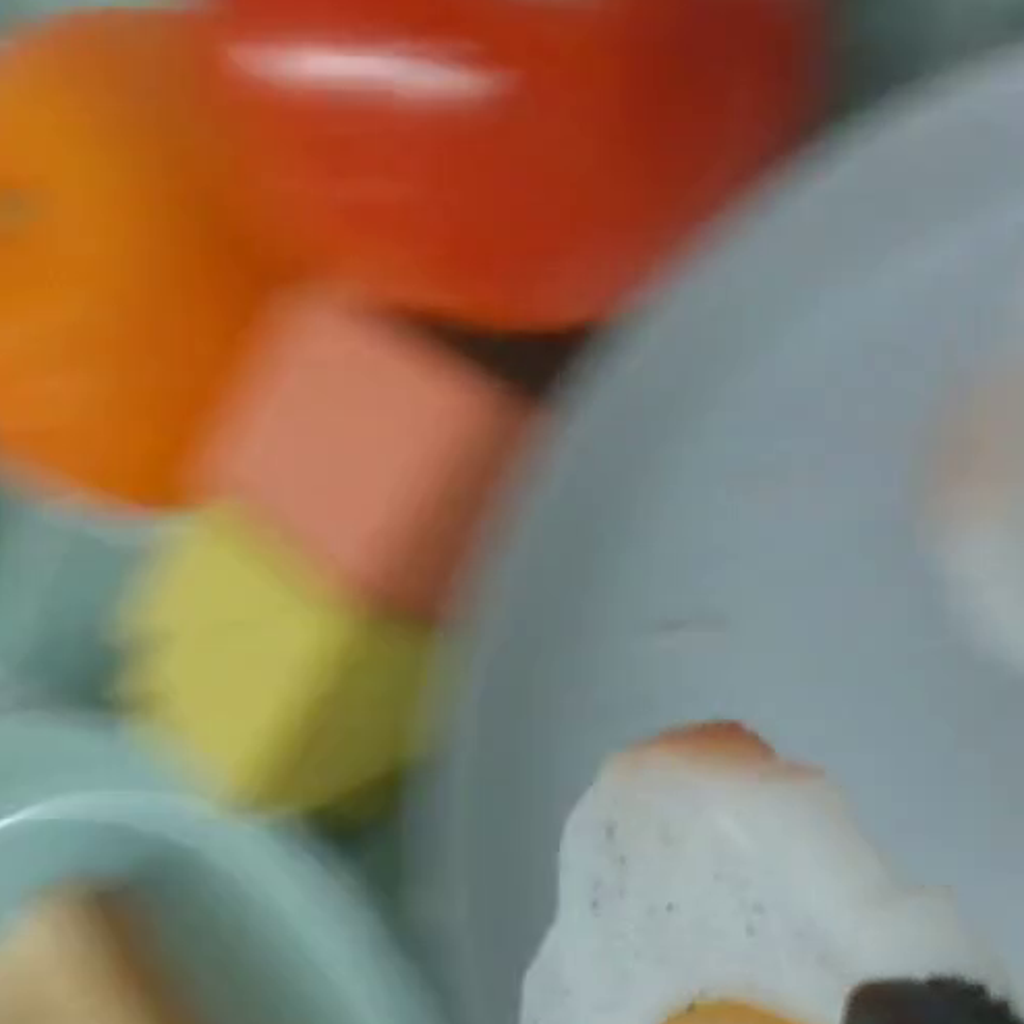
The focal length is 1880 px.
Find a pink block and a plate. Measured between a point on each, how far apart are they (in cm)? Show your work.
Pink block: pixel (370, 436), depth ≈ 26.5 cm
Plate: pixel (701, 587), depth ≈ 26.2 cm
Offset across the image ≈ 5.1 cm
Depth offset = 26.5 - 26.2 = 0.3 cm
Distance = sqrt(offset across the image^2 + depth offset^2) = sqrt(5.1^2 + 0.3^2) = 5.1 cm
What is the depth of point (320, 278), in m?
0.268
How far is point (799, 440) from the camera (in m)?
0.255
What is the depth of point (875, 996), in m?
0.107
